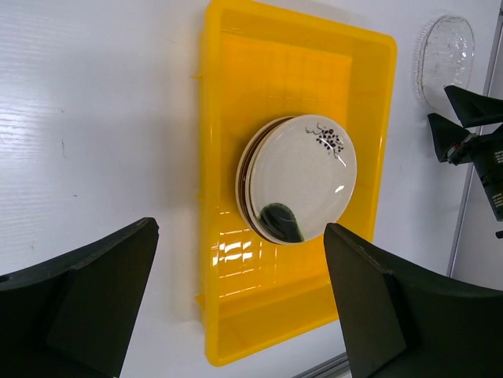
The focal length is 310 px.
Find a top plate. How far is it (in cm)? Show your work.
Pixel: (302, 176)
Opposite edges: (303, 116), (303, 241)
Apparent size = 241 − 116 = 125 px
Actual size ≈ 15.0 cm
Depth = focal length × actual size ÷ apparent size = 310 × 15.0 ÷ 125 = 37.2 cm
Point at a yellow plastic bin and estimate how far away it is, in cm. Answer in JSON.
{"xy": [275, 62], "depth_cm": 35.7}
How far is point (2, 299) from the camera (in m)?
0.059
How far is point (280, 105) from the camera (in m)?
0.374
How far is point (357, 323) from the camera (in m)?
0.102
